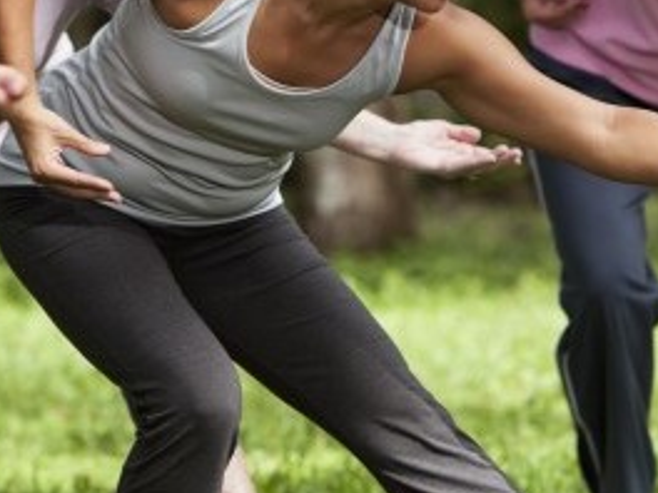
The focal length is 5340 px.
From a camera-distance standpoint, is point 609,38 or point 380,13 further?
point 609,38

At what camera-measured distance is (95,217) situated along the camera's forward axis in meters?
9.35

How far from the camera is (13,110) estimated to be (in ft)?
22.3

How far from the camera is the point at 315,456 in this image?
15640mm

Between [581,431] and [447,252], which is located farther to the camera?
[447,252]

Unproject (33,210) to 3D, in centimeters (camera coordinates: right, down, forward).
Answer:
(-52, -6, 938)

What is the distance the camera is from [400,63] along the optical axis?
30.4 ft

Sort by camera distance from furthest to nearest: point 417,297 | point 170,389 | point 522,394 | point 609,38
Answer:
point 417,297, point 522,394, point 609,38, point 170,389

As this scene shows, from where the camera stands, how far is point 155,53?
30.1ft

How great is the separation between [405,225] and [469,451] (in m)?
17.2

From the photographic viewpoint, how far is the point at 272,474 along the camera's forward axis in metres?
14.5

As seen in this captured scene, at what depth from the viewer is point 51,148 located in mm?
7612

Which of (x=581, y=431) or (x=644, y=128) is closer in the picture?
(x=644, y=128)

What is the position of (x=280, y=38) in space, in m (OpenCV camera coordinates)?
(-0.08, -0.36, 9.12)

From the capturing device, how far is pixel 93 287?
918cm

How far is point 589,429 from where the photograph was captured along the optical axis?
1197 centimetres

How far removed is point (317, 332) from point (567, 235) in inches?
95.1

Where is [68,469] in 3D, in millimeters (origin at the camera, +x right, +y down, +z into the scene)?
(-761, 652, 15636)

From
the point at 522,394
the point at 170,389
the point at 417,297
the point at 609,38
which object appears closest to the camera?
the point at 170,389

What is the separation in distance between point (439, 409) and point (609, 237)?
7.57ft

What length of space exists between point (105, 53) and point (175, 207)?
0.30m

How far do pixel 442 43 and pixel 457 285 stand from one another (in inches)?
577

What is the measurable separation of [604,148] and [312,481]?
4.99m
